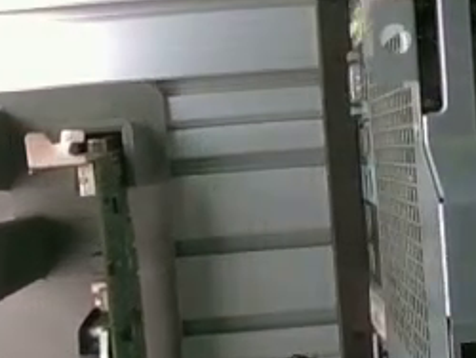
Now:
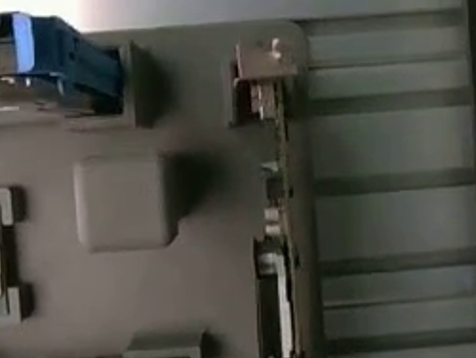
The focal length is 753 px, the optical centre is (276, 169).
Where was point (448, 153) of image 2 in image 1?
[315, 212]
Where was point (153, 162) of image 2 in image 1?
out of view
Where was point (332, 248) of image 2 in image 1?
[193, 308]
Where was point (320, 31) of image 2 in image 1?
[182, 90]
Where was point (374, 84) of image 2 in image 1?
[234, 145]
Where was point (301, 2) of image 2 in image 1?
[162, 63]
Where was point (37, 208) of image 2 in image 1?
out of view
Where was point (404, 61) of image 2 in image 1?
[265, 122]
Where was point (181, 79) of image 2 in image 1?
hidden
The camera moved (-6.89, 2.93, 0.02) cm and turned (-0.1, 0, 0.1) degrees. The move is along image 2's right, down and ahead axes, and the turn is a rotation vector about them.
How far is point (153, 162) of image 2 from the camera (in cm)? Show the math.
Same point in image 1: out of view, so can't triangulate
Estimated depth ≈ 22.5 cm
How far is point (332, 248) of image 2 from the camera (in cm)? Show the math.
Same point in image 1: (193, 308)
Lens distortion: small
With the camera's turn undone = (193, 308) rotated by (0.1, 0, -0.1) degrees = (193, 307)
Disparity in x = 193 − 332 = -139 px
Pixels from centre = 193 − 276 = -83 px
Depth = (focal length × move right − pixels from centre × move ahead) / disparity = (753 × (-6.89) − (-83) × 0.02) / (-139) = (-5188.17 − (-1.66)) / (-139) = -5186.51 / (-139) = 37.3 cm
